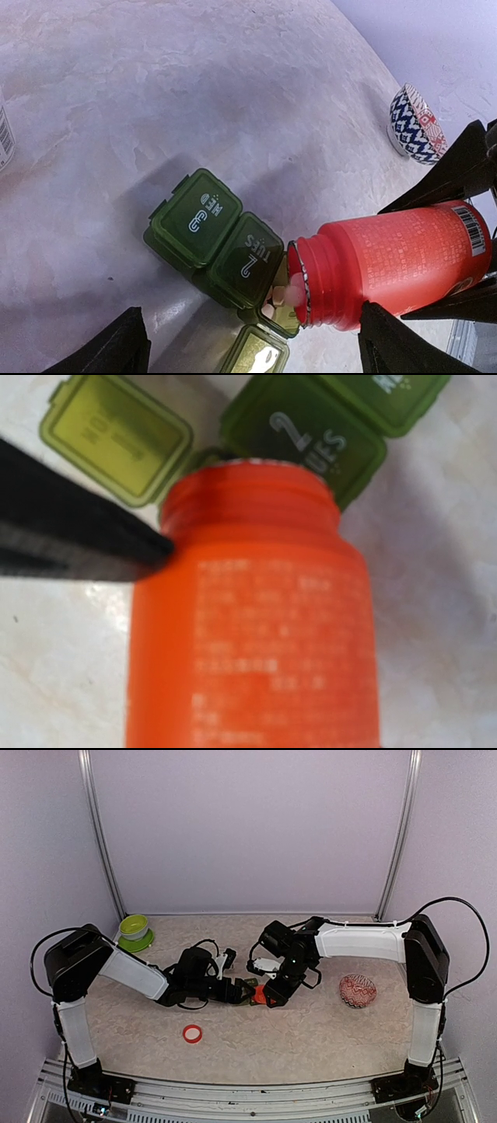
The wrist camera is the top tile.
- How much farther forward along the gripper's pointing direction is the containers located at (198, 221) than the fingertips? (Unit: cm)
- 3.2 cm forward.
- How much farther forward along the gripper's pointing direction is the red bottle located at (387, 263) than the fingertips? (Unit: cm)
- 1.0 cm forward.
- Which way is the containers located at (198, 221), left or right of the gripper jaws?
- left
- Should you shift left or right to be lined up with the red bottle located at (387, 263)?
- Right.
